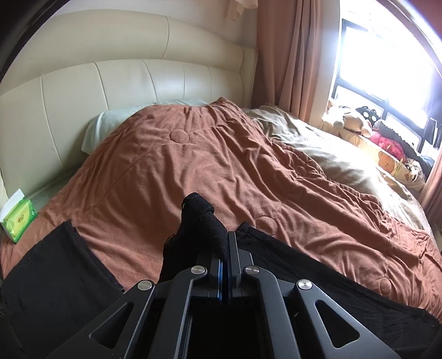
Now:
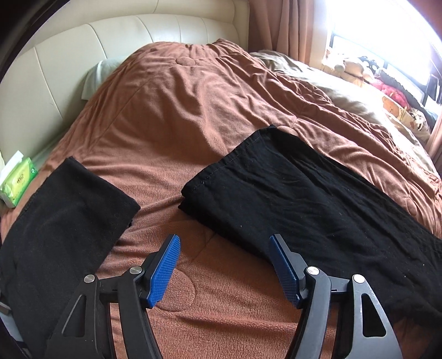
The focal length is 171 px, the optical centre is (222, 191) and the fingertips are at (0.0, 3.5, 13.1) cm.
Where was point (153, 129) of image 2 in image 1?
[141, 213]
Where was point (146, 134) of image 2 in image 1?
[135, 217]
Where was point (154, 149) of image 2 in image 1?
[142, 235]
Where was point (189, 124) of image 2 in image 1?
[173, 218]
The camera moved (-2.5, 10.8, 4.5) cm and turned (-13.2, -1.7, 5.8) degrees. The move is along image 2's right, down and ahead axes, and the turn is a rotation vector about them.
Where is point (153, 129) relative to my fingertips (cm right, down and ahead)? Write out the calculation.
In image 1: (141, 213)
Lens distortion: too large to triangulate
Estimated depth ≈ 29.4 cm
Right of the camera ≈ -13.2 cm
Down from the camera ≈ -11.9 cm
From the fingertips = (right, down, depth) - fingertips = (-13.2, -11.9, 29.4) - (0.0, 3.5, 13.1) = (-13.2, -15.4, 16.3) cm
Between the fingers? no
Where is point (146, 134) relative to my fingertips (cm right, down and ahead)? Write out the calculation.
In image 1: (135, 217)
Lens distortion: too large to triangulate
Estimated depth ≈ 29.4 cm
Right of the camera ≈ -14.6 cm
Down from the camera ≈ -11.0 cm
From the fingertips = (right, down, depth) - fingertips = (-14.6, -11.0, 29.4) - (0.0, 3.5, 13.1) = (-14.6, -14.5, 16.3) cm
Between the fingers? no
